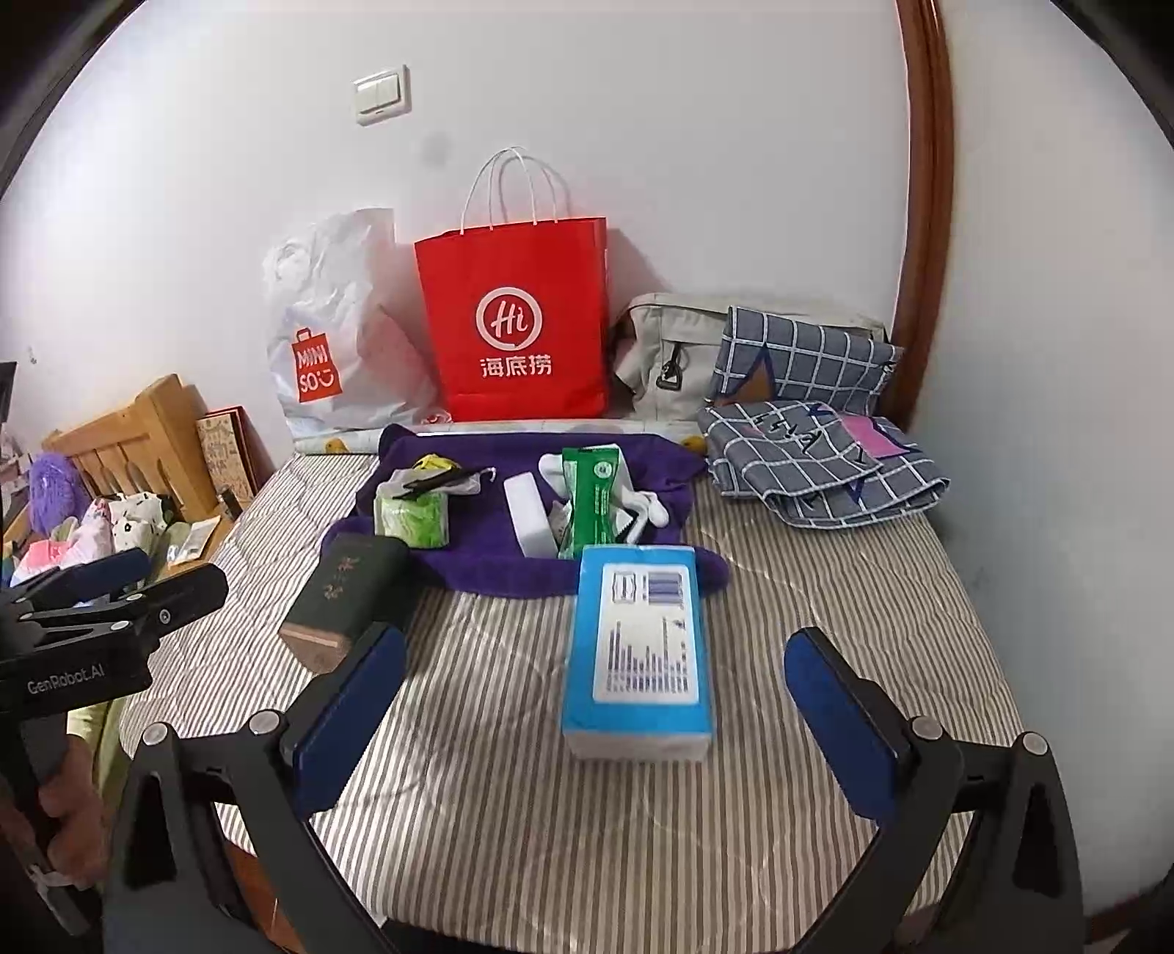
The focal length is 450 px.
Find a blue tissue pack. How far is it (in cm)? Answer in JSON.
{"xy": [637, 700], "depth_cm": 25.2}
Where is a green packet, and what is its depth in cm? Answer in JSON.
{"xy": [588, 468], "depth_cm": 43.1}
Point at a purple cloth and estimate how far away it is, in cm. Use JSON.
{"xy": [483, 558], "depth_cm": 37.8}
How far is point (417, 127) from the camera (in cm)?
44.8
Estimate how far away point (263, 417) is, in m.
0.761
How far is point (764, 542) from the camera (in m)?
0.435
